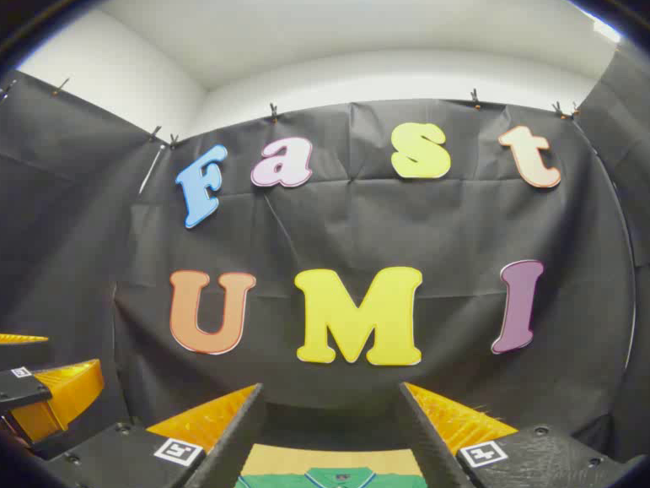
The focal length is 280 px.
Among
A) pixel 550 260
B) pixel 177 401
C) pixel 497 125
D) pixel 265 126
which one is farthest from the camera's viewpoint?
pixel 265 126

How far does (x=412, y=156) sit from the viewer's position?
2.675 feet

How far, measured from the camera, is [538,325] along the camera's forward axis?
1.885 feet

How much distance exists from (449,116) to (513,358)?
97.2 centimetres

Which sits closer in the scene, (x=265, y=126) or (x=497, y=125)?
(x=497, y=125)

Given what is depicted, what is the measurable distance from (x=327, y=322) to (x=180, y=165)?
0.97 metres

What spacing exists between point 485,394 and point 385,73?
2.10 metres

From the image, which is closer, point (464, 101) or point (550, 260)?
point (550, 260)

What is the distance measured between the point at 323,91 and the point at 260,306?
1625mm

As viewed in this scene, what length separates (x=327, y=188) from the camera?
0.84 metres

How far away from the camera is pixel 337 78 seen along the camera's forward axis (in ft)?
5.26

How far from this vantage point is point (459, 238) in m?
0.71

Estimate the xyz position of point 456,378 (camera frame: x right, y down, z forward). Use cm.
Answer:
(37.6, 42.6, 61.0)

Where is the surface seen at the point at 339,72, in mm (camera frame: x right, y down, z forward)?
(92, -1465, 1624)

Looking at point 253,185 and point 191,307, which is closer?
point 191,307

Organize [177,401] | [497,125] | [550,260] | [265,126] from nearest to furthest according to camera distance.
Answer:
[550,260], [177,401], [497,125], [265,126]

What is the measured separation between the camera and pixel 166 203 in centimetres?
96.2

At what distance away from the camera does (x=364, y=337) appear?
0.69 meters

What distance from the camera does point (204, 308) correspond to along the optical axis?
0.78 m

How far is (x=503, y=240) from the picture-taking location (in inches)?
26.50

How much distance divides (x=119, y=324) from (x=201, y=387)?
1.349 ft

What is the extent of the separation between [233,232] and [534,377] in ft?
3.68

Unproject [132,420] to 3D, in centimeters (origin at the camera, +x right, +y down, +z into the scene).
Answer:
(-77.9, 75.0, 62.2)
